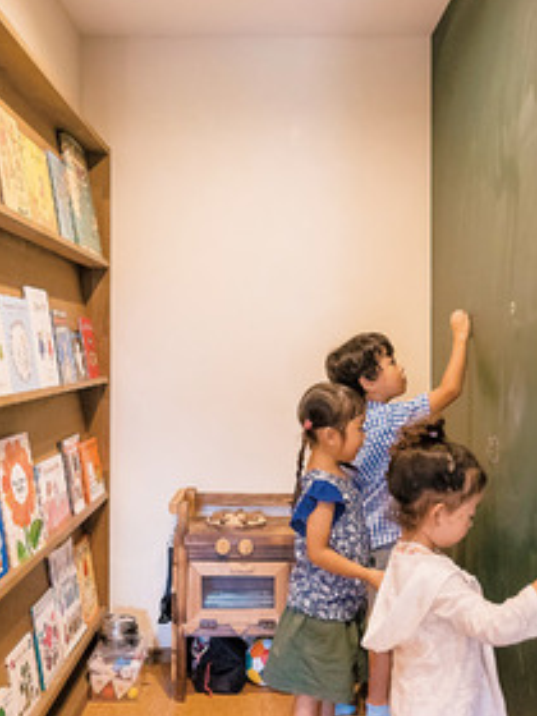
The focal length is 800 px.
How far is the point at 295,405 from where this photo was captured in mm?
3356

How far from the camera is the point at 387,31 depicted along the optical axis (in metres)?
3.28

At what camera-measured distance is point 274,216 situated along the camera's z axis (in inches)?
131

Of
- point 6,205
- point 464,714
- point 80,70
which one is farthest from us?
point 80,70

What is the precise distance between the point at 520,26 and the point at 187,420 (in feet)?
6.43

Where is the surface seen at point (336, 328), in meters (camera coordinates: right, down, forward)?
(0.28, -0.13, 3.33)

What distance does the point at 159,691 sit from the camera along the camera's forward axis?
3.00 meters

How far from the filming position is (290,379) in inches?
132

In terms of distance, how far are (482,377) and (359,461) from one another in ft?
1.52

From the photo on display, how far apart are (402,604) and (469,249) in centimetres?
139

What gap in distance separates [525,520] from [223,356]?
63.4 inches

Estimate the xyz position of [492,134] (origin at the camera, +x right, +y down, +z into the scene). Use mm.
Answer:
(663, -668, 2373)

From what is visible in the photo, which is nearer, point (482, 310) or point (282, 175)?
point (482, 310)

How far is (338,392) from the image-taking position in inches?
86.3

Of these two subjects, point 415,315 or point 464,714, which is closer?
point 464,714

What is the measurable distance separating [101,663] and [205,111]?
2.20 m

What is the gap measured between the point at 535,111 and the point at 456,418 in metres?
1.13

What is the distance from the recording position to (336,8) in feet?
9.98

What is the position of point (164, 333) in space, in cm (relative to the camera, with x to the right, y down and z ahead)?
(-44, -11, 335)

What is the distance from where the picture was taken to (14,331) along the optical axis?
2.20 metres

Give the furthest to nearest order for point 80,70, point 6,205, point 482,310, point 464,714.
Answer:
1. point 80,70
2. point 482,310
3. point 6,205
4. point 464,714

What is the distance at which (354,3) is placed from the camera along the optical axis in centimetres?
300
